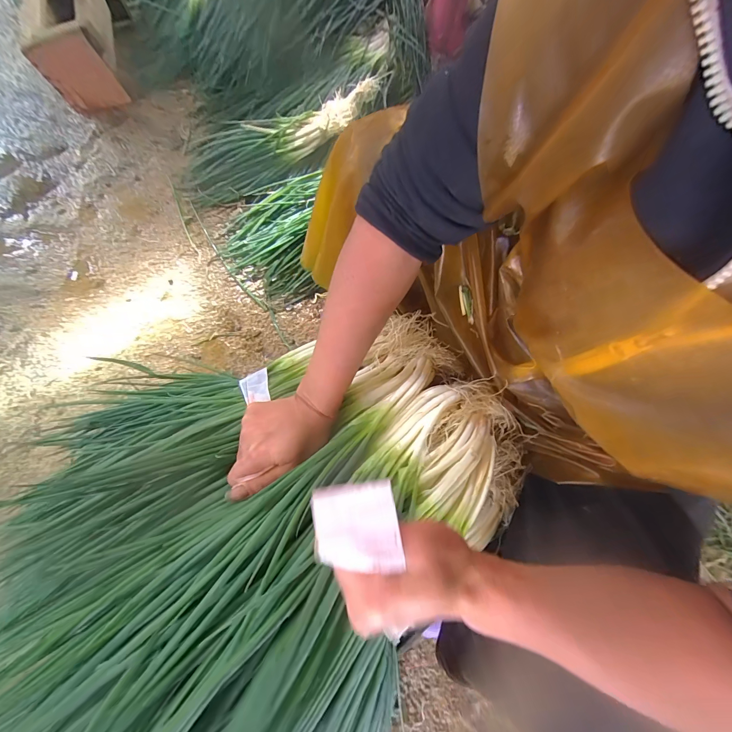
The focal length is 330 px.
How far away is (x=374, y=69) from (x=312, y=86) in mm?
152

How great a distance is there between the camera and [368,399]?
0.376 m

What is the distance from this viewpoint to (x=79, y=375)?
731 millimetres

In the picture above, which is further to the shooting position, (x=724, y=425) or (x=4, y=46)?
(x=4, y=46)

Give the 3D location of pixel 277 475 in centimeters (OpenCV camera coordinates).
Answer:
(-8.4, 10.3, 30.8)

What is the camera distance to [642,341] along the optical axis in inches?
6.80

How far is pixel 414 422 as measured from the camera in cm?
35.2

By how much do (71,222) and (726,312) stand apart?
118.5cm

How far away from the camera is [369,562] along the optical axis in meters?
0.180

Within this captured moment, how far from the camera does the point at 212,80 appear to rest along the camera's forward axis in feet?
2.874

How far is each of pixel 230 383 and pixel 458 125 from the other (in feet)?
1.245

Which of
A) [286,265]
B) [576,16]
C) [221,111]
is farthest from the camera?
[221,111]

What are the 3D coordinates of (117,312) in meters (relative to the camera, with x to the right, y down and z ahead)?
(-0.584, -0.125, 0.769)

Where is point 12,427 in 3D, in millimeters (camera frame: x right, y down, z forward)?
(-764, 132, 705)

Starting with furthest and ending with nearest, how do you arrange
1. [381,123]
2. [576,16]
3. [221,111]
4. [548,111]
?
1. [221,111]
2. [381,123]
3. [548,111]
4. [576,16]

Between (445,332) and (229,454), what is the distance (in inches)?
12.28

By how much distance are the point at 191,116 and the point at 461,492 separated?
3.813 feet

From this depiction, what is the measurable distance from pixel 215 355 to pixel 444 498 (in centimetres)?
61.8

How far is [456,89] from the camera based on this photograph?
0.205 metres

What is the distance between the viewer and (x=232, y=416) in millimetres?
377

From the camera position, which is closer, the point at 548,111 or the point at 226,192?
the point at 548,111

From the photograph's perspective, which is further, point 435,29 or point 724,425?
point 435,29

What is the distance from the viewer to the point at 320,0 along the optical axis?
0.744 metres
